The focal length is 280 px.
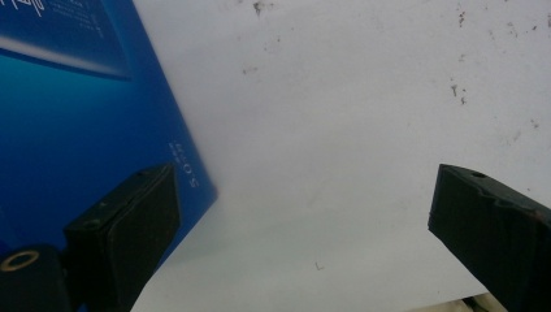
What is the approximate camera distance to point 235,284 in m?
0.237

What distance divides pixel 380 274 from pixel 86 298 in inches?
8.48

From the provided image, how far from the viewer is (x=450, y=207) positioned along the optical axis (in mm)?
86

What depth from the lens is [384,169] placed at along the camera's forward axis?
20.6cm

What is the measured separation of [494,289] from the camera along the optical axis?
0.071 metres

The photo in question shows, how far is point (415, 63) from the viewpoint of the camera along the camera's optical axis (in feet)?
0.620

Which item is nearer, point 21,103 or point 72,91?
point 21,103

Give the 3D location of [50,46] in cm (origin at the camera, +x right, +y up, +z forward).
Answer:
(-8.9, 4.4, 11.0)

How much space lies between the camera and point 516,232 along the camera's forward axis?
63 mm

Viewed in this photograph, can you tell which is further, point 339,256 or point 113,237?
point 339,256

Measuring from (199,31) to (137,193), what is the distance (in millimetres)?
156

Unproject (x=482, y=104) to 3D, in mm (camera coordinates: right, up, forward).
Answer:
(142, 35, 191)

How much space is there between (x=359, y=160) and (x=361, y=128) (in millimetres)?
24

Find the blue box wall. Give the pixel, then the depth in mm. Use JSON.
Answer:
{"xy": [70, 117], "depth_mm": 110}

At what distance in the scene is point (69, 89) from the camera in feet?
0.372

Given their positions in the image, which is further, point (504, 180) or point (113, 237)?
point (504, 180)

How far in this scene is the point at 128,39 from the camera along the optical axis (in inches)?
6.68

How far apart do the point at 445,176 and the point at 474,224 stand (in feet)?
0.057
